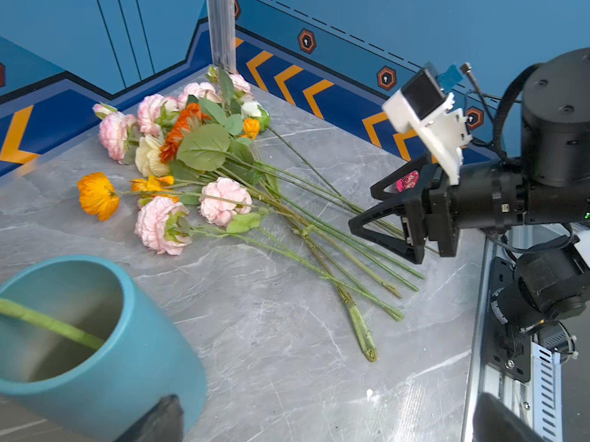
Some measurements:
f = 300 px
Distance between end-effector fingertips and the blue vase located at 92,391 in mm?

143 mm

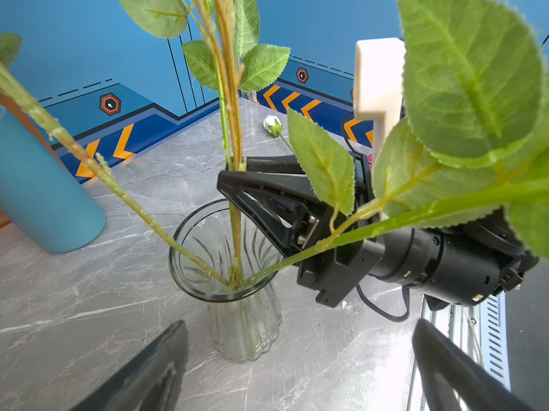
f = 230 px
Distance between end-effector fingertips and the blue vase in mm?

440 mm

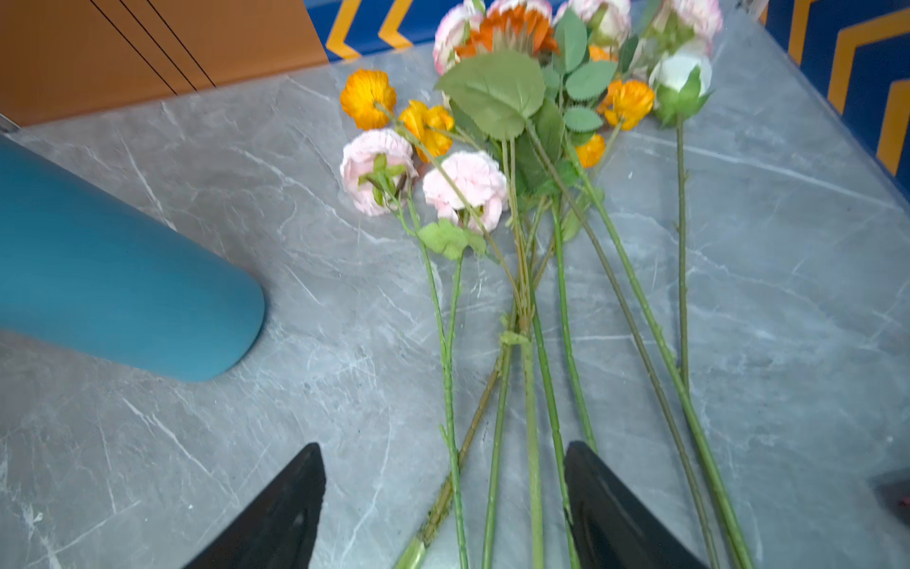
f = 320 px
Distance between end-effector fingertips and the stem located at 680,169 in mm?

298 mm

